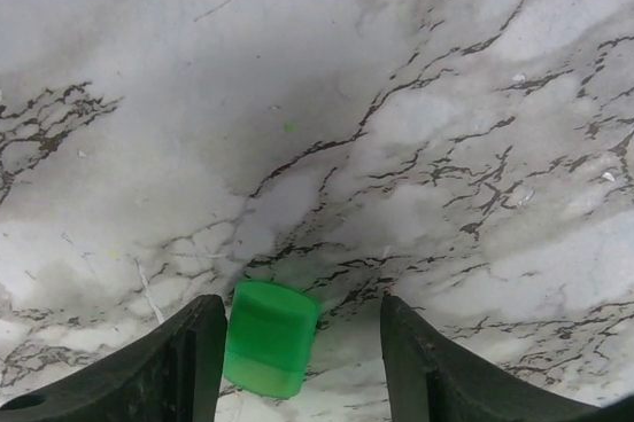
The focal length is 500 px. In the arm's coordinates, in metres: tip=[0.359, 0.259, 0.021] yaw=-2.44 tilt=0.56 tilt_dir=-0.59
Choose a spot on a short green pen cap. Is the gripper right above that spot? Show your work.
Short green pen cap: pixel (271, 338)
Spot straight below the gripper: (301, 308)
Error right in the picture: about -0.007 m
Error up in the picture: about -0.006 m
Picture right, in the arm's axes = (cos(yaw), sin(yaw)) = (cos(-2.44), sin(-2.44)) = (-0.764, -0.645)
Picture up, in the arm's axes = (-sin(yaw), cos(yaw)) = (0.645, -0.764)
Move = error right * picture right + error up * picture up = -0.007 * (-0.764, -0.645) + (-0.006) * (0.645, -0.764) = (0.001, 0.009) m
Target = tip + move = (0.359, 0.259) + (0.001, 0.009) = (0.360, 0.268) m
Distance to move = sqrt(0.001^2 + 0.009^2) = 0.009 m
Lined up (within 0.02 m)? 0.009 < 0.02, so yes
